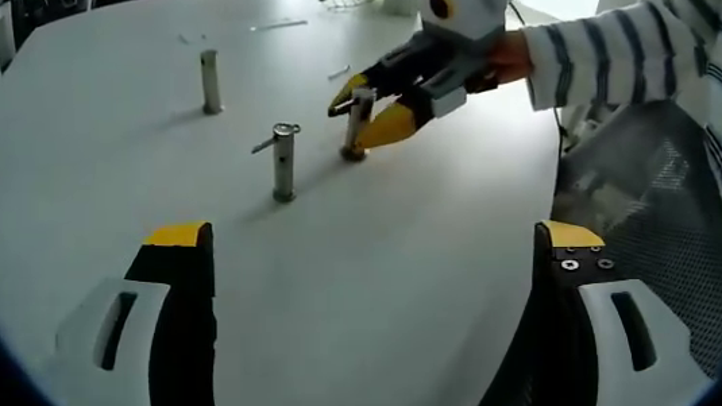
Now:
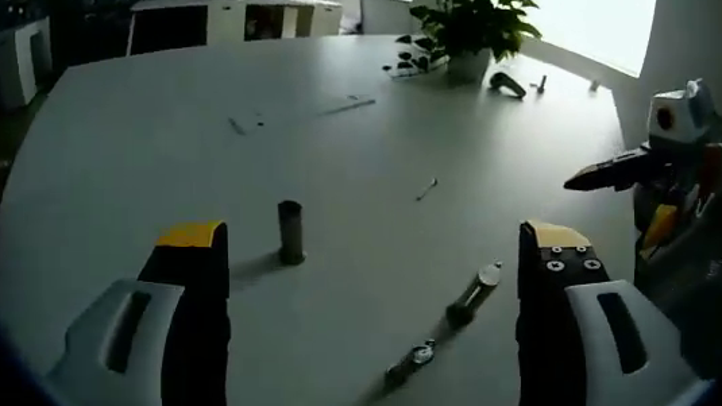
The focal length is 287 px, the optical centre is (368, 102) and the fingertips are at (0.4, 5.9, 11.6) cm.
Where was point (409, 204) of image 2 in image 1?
[322, 80]
